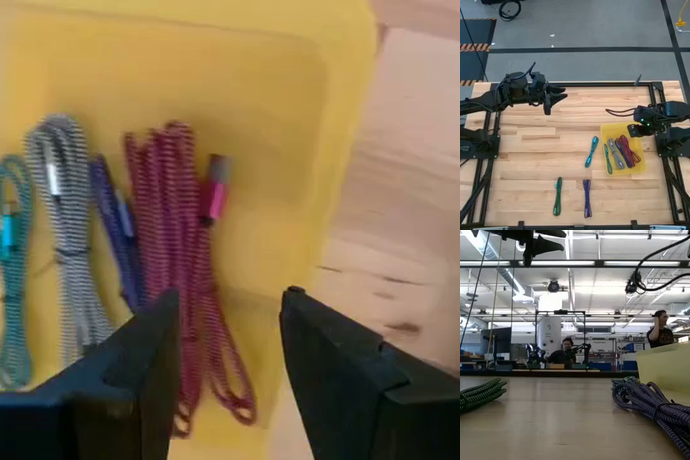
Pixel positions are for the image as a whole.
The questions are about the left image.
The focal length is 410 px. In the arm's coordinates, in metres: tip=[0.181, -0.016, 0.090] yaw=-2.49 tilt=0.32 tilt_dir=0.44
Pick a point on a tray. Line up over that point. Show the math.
Tray: at (303, 152)
Where the gripper would land: (281, 216)
Error right in the image ~ 0.008 m
Error up in the image ~ 0.030 m
Image right, in the arm's axes = (cos(yaw), sin(yaw)) = (cos(-2.49), sin(-2.49)) = (-0.795, -0.606)
Image up, in the arm's axes = (-sin(yaw), cos(yaw)) = (0.606, -0.795)
Move = error right * image right + error up * image up = 0.008 * (-0.795, -0.606) + 0.030 * (0.606, -0.795) = (0.012, -0.029) m
Target = tip + move = (0.181, -0.016) + (0.012, -0.029) = (0.193, -0.045) m
Distance to move = sqrt(0.012**2 + (-0.029)**2) = 0.031 m
Lined up already (within 0.02 m)? 0.031 >= 0.02, so no
